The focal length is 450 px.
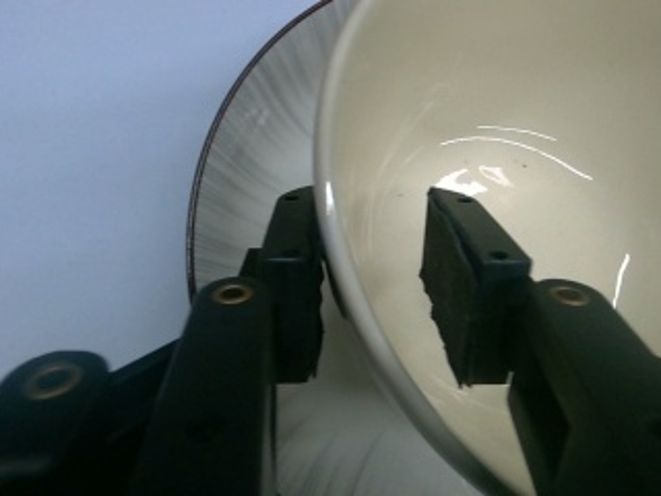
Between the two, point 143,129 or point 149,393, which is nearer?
point 149,393

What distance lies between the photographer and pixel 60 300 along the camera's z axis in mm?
124

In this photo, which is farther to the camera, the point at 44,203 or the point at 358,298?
the point at 44,203

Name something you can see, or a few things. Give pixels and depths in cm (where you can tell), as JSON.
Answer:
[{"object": "bowl", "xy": [575, 125]}, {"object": "plate", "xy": [246, 156], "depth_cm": 12.0}]

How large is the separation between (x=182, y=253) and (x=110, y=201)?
2.6 cm

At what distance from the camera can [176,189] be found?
0.138 metres

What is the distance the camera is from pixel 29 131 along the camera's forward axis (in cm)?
13.6

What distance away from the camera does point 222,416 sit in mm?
50

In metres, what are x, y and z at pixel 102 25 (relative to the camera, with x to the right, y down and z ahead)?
(-0.075, -0.074, 0.149)

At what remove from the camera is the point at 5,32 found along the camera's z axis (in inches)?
5.64

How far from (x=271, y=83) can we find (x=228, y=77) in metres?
0.036

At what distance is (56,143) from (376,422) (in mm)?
124

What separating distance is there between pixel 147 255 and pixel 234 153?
0.041 metres

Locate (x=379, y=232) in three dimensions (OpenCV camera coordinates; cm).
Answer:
(1.4, -0.5, 13.1)

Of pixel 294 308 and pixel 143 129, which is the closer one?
pixel 294 308

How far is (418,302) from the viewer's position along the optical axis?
0.437 ft

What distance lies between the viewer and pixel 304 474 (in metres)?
0.100

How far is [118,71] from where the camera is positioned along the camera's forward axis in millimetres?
146
